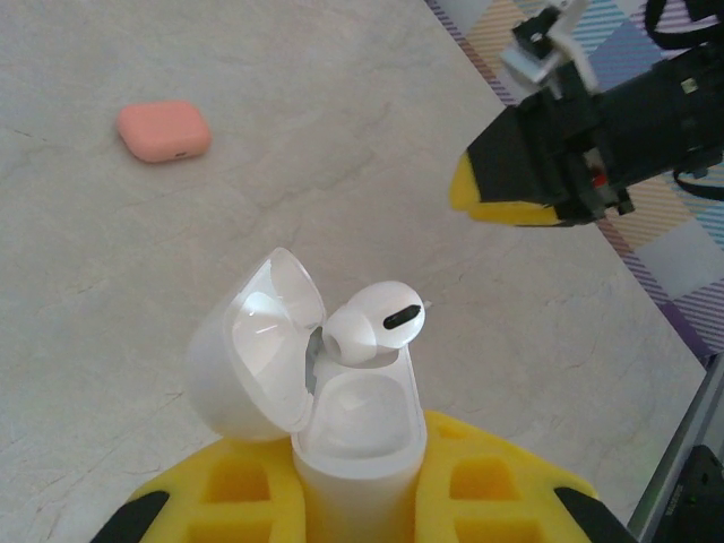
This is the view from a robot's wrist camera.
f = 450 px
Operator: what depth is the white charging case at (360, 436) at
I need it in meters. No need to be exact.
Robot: 0.07 meters.
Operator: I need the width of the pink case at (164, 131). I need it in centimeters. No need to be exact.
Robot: 6 centimeters.
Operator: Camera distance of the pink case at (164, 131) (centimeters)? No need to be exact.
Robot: 31 centimeters.
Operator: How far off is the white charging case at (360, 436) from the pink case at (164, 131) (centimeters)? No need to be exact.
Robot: 30 centimeters.
